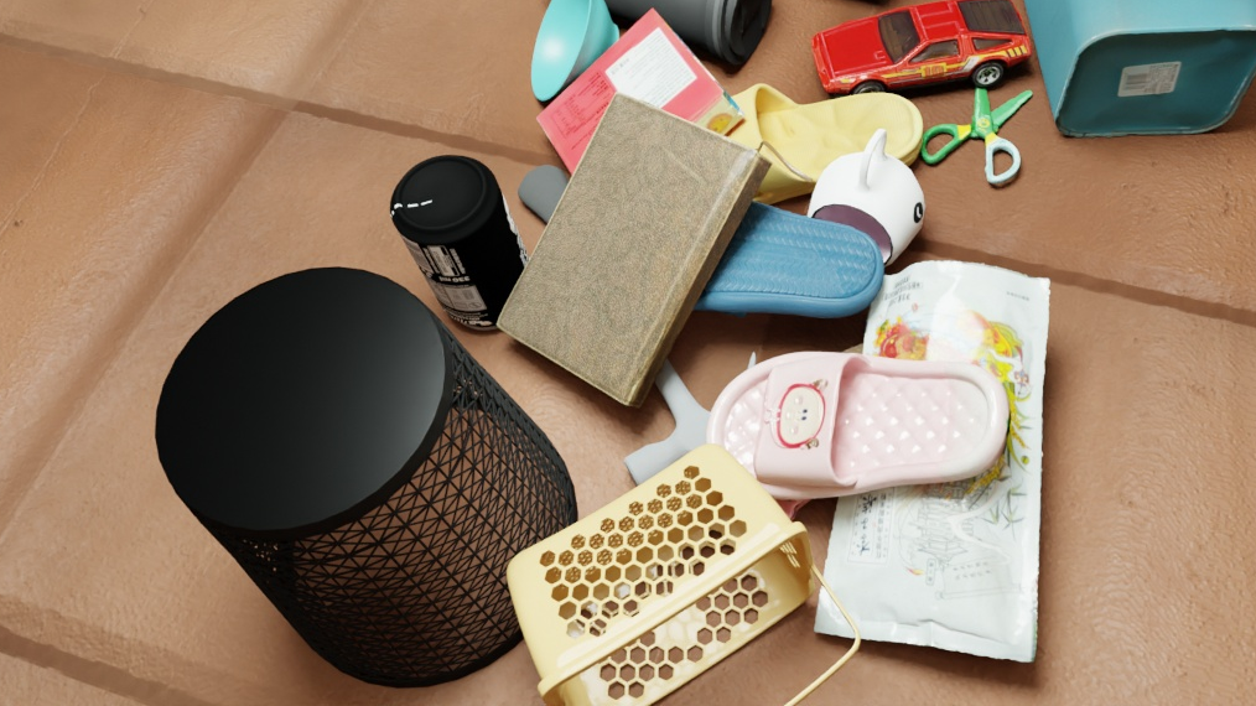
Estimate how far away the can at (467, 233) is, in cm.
88.0
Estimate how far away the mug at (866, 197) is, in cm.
89.8
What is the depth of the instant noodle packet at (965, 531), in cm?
79.4
